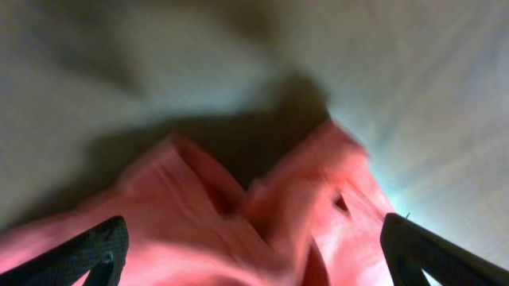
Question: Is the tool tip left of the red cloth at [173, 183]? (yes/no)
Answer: No.

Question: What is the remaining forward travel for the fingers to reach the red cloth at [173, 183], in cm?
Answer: 4.8 centimeters from the fingertips.

